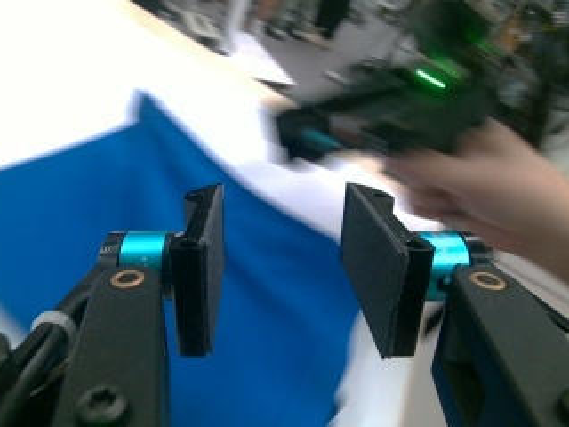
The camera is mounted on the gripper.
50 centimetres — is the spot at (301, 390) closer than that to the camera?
yes

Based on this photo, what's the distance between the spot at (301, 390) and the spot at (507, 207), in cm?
16.7

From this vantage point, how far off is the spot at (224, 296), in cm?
22.3

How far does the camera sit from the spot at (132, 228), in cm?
22.7

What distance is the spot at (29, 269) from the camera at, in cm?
18.2

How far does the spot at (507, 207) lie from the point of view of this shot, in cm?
24.9

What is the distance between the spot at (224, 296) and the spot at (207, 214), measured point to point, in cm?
14.2

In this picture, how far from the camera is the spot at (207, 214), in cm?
9.0

